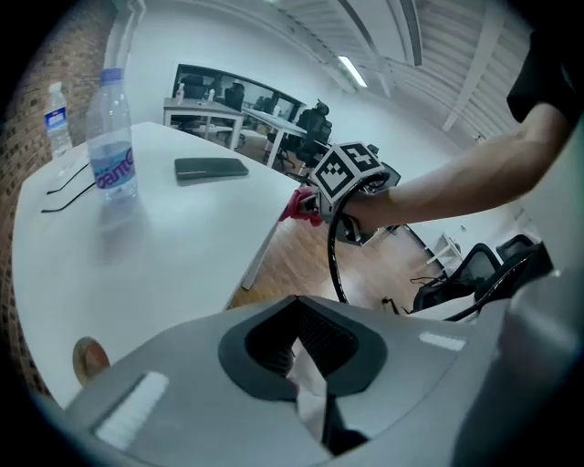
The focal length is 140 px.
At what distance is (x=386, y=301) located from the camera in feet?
3.92

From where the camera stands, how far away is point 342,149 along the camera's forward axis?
0.18 meters

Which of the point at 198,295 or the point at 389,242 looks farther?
the point at 389,242

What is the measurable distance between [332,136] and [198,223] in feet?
15.67

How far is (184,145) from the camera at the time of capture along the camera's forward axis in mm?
314

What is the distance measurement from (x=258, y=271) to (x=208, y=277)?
0.88 metres

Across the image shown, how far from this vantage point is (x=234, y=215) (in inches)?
8.63

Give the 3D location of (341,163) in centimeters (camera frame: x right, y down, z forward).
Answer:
(6.6, -9.3, 18.1)

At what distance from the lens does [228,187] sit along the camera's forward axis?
10.27 inches

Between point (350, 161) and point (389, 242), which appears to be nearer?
point (350, 161)

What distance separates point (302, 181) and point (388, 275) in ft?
5.85

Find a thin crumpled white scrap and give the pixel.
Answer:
[308, 391]

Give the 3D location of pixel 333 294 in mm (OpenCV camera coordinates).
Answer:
(321, 545, 1074)

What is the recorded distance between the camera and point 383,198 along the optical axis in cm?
19.3

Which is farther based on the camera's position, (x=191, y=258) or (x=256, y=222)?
(x=256, y=222)

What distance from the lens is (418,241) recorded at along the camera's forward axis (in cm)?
302.7

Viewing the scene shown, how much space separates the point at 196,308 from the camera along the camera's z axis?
0.11m

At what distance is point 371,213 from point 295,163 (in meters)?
2.85
